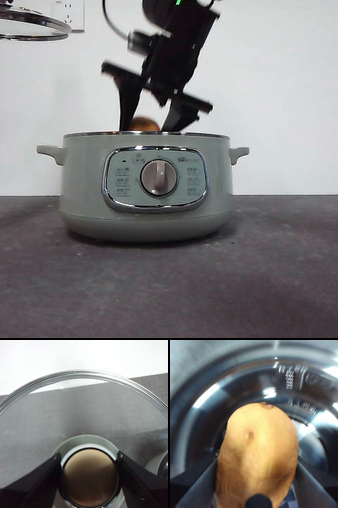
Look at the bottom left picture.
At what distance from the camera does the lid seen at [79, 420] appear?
about 581 millimeters
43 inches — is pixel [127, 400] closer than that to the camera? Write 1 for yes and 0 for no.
1
